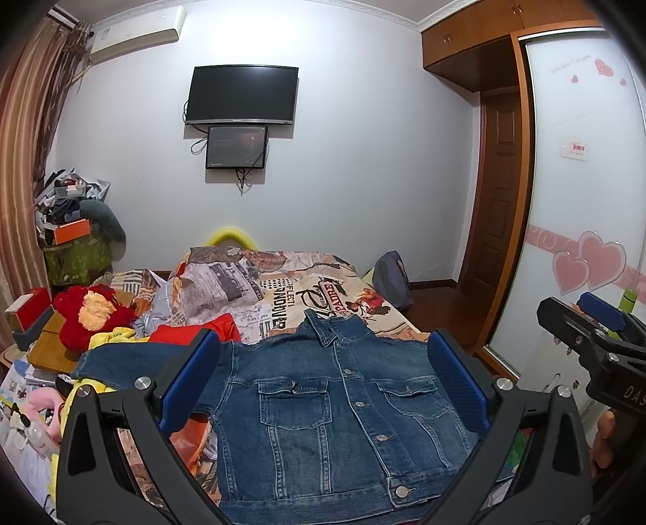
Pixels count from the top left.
1. Estimate the camera's range to pixel [438, 261].
1: 1.2 meters
2: 2.2 meters
2
2. Find the depth of pixel [225, 89].
1: 1.2 meters
2: 2.5 meters
1
3. Of pixel [390, 238] and pixel [233, 88], which one is farther from the camera?
1: pixel [390, 238]
2: pixel [233, 88]
1
4. How much further away from here is pixel [344, 274] than pixel [307, 366]?
1: 1.3 meters
2: 0.5 meters
3: 0.3 meters
4: 0.8 meters
2
5. Please compute the straight-line distance between pixel [233, 88] and pixel [401, 247].
1: 1.8 meters
2: 3.0 meters
3: 0.6 meters
4: 1.0 meters
1
